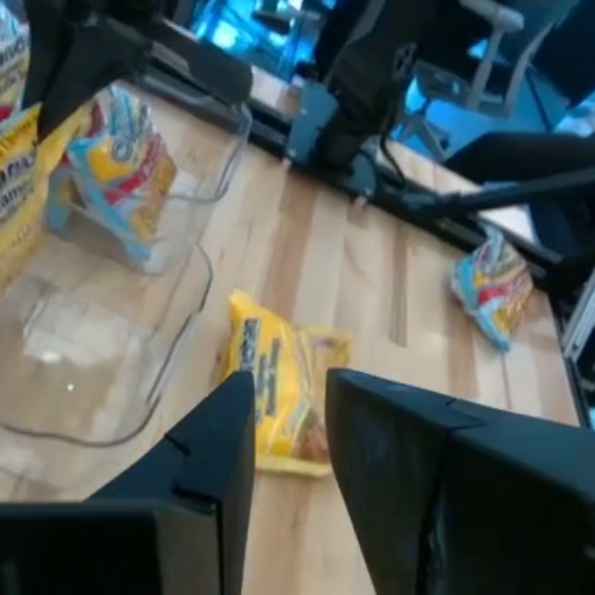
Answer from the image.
- Is the yellow packet located at (x=285, y=352) beyond where the jaws end up after a 18 cm advance along their pointing direction?
- Yes
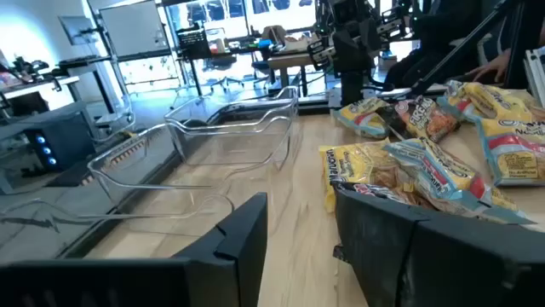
- Is the yellow packet located at (x=358, y=163) beyond where the jaws end up after a 20 cm advance along their pointing direction?
- Yes
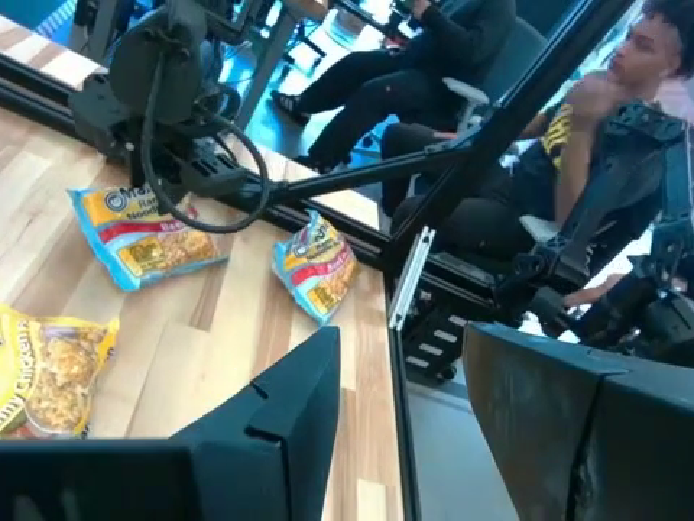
- Is the yellow packet located at (x=0, y=382) beyond where the jaws end up after a 37 cm advance along their pointing direction?
- No
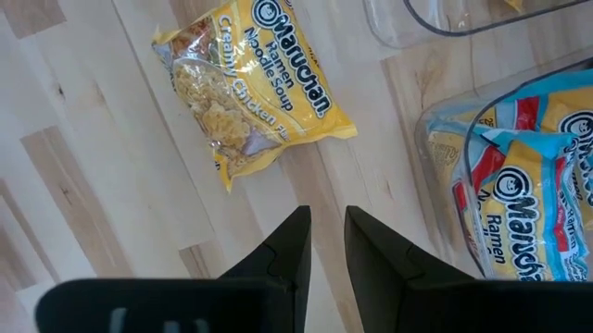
- Is the yellow packet located at (x=247, y=79) beyond where the jaws end up after a 6.8 cm advance along their pointing direction?
- Yes
